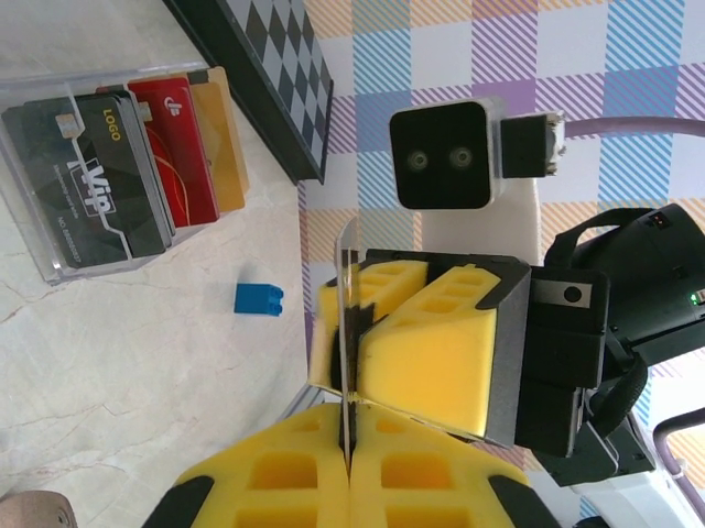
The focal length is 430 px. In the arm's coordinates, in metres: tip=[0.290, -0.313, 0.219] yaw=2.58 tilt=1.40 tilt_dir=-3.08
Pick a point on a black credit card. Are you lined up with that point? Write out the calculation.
Black credit card: at (86, 217)
Going straight down, the gripper lands: left of the picture
Offset right in the picture ~ 0.098 m
Offset up in the picture ~ 0.085 m
Picture right, in the arm's axes = (cos(yaw), sin(yaw)) = (cos(2.58), sin(2.58)) = (-0.846, 0.533)
Picture up, in the arm's axes = (-sin(yaw), cos(yaw)) = (-0.533, -0.846)
Move = offset right * picture right + offset up * picture up = 0.098 * (-0.846, 0.533) + 0.085 * (-0.533, -0.846) = (-0.128, -0.020) m
Goal = tip + move = (0.290, -0.313) + (-0.128, -0.020) = (0.162, -0.333) m
Distance to move = sqrt((-0.128)**2 + (-0.020)**2) = 0.130 m
Lined up (within 0.02 m)? 0.130 >= 0.02, so no
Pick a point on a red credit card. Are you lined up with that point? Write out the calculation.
Red credit card: at (170, 120)
Going straight down, the gripper lands: left of the picture
Offset right in the picture ~ 0.119 m
Offset up in the picture ~ 0.148 m
Picture right, in the arm's axes = (cos(yaw), sin(yaw)) = (cos(2.58), sin(2.58)) = (-0.846, 0.533)
Picture up, in the arm's axes = (-sin(yaw), cos(yaw)) = (-0.533, -0.846)
Move = offset right * picture right + offset up * picture up = 0.119 * (-0.846, 0.533) + 0.148 * (-0.533, -0.846) = (-0.180, -0.062) m
Goal = tip + move = (0.290, -0.313) + (-0.180, -0.062) = (0.110, -0.375) m
Distance to move = sqrt((-0.180)**2 + (-0.062)**2) = 0.190 m
Lined up (within 0.02 m)? 0.190 >= 0.02, so no
